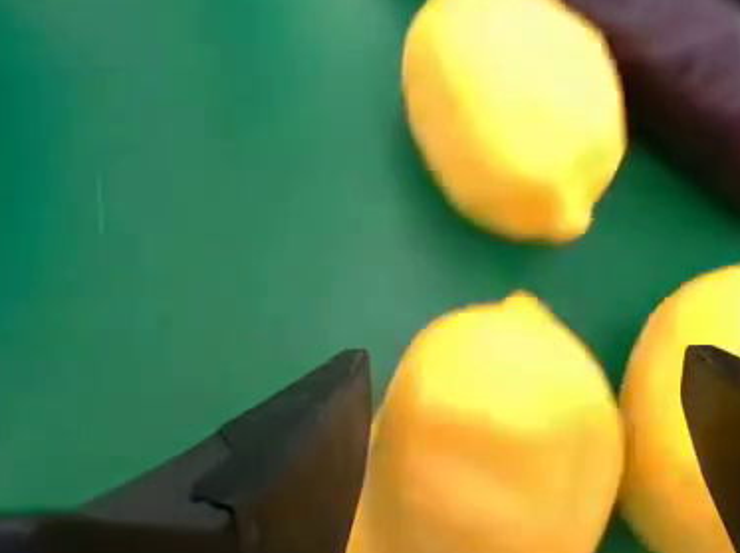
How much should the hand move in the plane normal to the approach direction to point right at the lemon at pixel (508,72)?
1 millimetre right / 47 millimetres up
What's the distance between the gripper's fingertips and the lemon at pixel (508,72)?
73 millimetres
